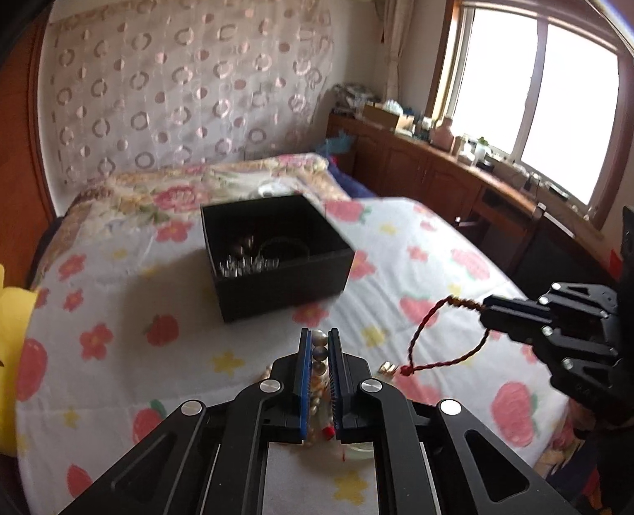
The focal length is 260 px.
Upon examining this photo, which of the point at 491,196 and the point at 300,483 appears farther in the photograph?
the point at 491,196

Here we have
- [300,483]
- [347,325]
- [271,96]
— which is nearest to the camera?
[300,483]

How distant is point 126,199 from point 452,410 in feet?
3.914

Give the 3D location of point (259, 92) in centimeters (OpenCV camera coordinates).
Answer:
(-44.8, -130.0, 166.6)

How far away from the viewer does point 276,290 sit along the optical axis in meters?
0.216

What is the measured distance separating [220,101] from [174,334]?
1.961 meters

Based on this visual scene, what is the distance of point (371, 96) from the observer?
1867mm

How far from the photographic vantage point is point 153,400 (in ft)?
0.472

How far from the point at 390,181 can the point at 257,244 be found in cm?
156.8

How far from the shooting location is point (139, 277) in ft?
0.780

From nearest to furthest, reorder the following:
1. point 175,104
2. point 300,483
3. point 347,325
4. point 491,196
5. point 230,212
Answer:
point 300,483 → point 347,325 → point 230,212 → point 491,196 → point 175,104

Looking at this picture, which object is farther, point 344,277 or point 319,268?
point 344,277

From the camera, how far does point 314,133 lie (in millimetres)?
2105

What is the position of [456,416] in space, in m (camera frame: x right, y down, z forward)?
(0.042, 0.047, 0.057)

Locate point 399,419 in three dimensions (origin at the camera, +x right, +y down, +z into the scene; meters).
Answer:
(0.024, 0.047, 0.061)

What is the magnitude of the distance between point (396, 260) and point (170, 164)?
77.99 inches

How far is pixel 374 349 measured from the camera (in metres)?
0.216

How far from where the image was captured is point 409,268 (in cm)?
31.9

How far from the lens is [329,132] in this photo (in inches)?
83.54

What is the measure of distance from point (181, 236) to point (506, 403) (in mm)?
431

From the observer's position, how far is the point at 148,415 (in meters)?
0.133

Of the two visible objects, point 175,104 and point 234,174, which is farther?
point 175,104

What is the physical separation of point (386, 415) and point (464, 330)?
0.235 metres
